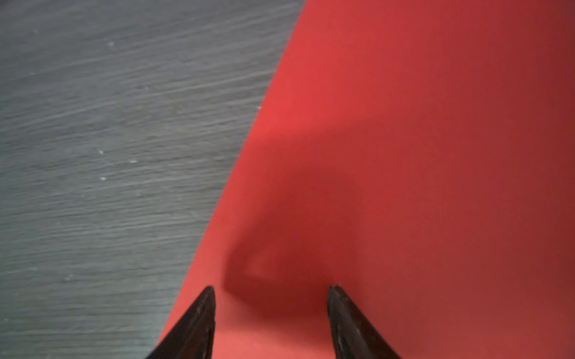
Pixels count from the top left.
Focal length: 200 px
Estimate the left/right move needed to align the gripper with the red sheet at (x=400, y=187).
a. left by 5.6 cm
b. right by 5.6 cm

b. right by 5.6 cm

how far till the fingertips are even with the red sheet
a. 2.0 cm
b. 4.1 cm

a. 2.0 cm

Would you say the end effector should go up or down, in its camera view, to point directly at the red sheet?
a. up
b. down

a. up

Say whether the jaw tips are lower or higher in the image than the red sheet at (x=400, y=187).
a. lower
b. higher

a. lower

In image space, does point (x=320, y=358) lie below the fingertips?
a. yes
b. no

a. yes

